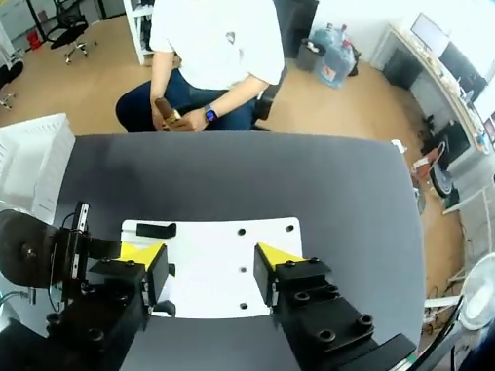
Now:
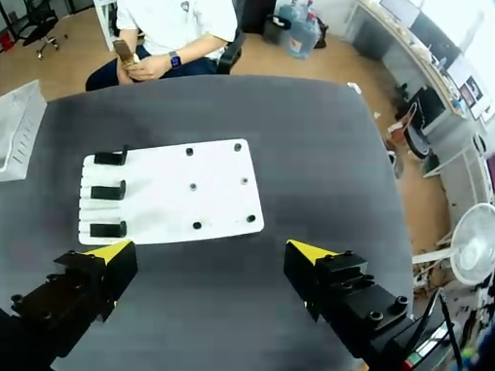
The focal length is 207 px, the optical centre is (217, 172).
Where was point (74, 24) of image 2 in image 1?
[104, 32]
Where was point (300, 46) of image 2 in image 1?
[334, 74]
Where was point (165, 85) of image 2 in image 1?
[209, 143]
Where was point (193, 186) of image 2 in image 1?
[243, 269]
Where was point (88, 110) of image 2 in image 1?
[124, 161]
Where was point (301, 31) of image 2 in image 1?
[336, 59]
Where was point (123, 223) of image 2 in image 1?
[172, 304]
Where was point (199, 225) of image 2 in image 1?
[245, 306]
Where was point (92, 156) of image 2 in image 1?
[132, 222]
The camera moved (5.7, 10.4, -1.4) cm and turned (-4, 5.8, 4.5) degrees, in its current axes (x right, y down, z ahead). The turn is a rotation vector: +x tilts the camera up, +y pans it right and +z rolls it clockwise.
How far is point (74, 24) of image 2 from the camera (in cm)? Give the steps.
In image 1: (104, 32)
Lens distortion: too large to triangulate
Estimated depth ≈ 190.3 cm
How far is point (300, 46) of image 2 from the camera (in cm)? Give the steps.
In image 1: (334, 74)
Lens distortion: too large to triangulate
Estimated depth ≈ 152.9 cm
